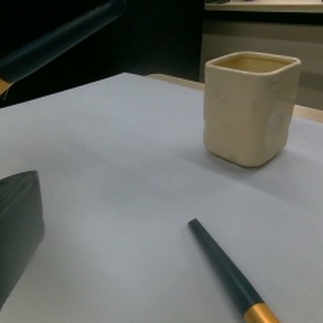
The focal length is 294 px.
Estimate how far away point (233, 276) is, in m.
0.199
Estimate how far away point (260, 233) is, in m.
0.247
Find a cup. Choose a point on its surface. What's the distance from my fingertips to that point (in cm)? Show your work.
Where the fingertips would meet: pixel (180, 178), depth ≈ 11.2 cm
Cup: pixel (253, 106), depth ≈ 28.6 cm
Ahead = object depth - fingertip depth = 28.6 - 11.2 = 17.4 cm
Right of the fingertips ≈ 8.6 cm
Down from the fingertips ≈ -5.9 cm
Distance = √(ahead² + right² + down²) = √(17.4² + 8.6² + (-5.9)²) = 20.3 cm
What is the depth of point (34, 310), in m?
0.200
